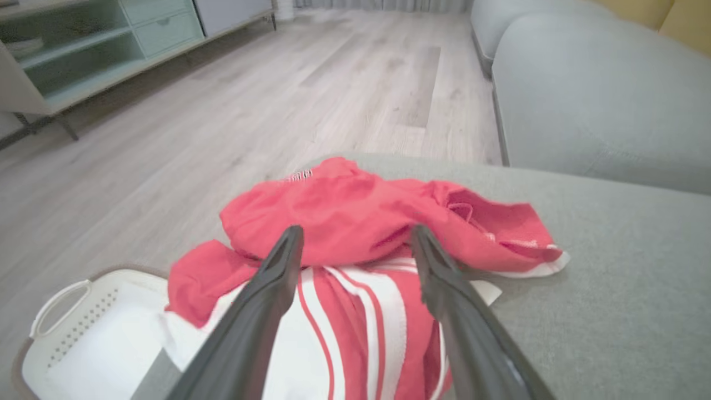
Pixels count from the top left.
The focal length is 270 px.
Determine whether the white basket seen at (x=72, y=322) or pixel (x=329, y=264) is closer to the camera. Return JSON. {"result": "pixel (x=329, y=264)"}
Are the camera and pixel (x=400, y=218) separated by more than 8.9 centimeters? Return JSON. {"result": true}
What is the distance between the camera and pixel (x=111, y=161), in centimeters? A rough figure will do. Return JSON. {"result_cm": 105}
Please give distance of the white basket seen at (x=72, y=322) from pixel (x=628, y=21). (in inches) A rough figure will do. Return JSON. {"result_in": 75}
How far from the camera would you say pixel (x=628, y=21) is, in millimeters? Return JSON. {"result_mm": 971}
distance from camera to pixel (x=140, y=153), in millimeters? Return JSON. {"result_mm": 1082}
